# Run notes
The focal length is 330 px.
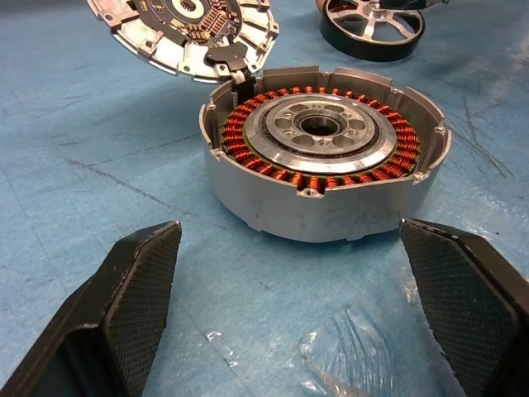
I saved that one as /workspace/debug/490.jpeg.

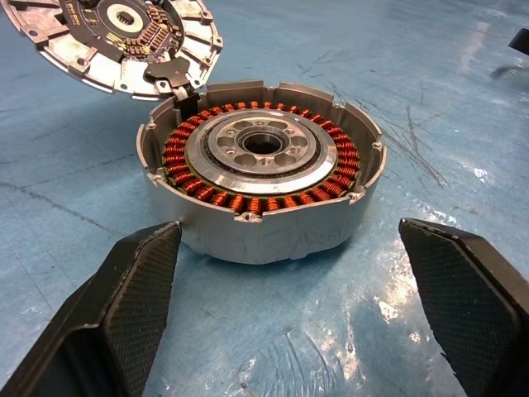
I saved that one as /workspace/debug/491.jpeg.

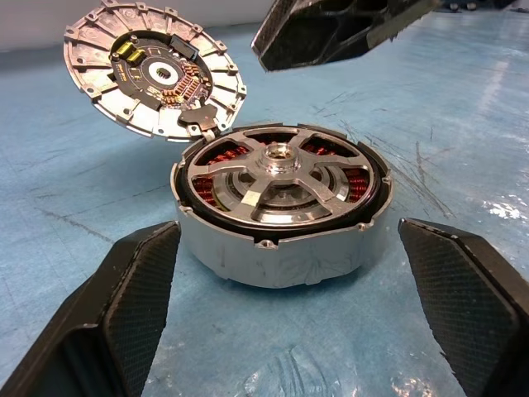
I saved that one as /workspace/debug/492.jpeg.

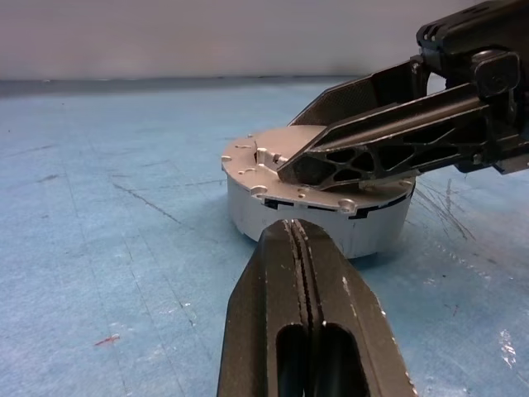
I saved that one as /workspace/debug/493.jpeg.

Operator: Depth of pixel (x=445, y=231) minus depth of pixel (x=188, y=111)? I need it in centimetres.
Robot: -20.8 cm
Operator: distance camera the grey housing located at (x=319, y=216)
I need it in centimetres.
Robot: 13.2 cm
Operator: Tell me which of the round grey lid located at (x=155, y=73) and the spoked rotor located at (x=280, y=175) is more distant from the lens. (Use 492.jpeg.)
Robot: the round grey lid
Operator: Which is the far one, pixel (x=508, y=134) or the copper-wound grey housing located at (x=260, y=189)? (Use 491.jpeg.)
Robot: pixel (x=508, y=134)
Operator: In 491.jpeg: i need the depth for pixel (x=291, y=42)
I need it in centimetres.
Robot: 31.0 cm
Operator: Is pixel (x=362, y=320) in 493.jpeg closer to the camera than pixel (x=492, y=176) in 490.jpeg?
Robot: yep
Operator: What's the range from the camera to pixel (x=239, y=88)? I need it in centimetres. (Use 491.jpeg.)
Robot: 16.0 cm
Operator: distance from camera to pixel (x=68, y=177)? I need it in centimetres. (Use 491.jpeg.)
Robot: 14.9 cm
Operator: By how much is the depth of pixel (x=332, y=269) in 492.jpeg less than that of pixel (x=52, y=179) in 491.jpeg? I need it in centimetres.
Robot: 2.3 cm
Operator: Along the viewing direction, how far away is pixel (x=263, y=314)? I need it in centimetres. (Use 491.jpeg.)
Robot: 10.7 cm
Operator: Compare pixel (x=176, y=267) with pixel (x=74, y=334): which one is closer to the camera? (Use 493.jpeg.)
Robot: pixel (x=74, y=334)
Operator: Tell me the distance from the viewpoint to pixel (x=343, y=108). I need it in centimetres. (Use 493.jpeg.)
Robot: 17.4 cm
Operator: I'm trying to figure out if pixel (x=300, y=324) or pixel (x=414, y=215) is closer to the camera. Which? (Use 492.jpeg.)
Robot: pixel (x=300, y=324)
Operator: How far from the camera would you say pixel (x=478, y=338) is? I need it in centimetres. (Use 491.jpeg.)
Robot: 6.7 cm
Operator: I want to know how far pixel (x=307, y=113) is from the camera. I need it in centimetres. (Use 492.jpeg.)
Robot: 27.7 cm
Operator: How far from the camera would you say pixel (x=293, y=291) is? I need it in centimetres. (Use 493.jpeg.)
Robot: 6.5 cm
